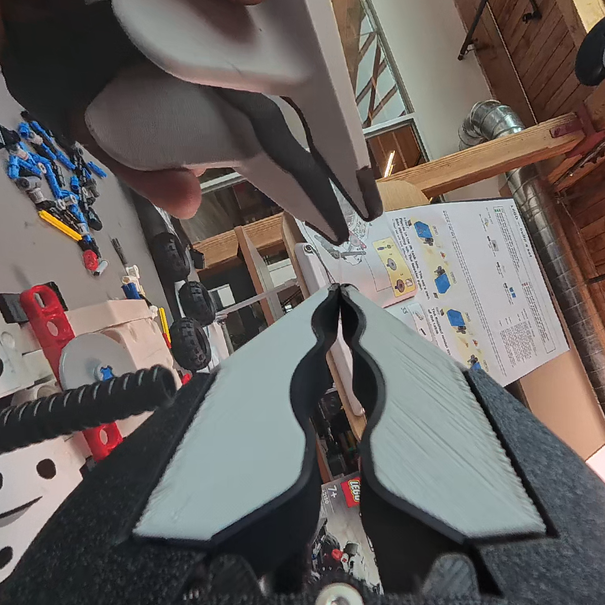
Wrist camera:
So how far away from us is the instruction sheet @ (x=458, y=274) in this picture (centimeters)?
60.7 centimeters
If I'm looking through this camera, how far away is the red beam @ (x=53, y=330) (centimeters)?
12.4 centimeters
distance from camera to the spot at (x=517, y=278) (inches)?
26.6 inches
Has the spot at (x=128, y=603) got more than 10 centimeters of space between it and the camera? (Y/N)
N
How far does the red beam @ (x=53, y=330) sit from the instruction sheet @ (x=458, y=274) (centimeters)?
56.8 centimeters
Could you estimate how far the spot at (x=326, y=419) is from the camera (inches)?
93.9 inches
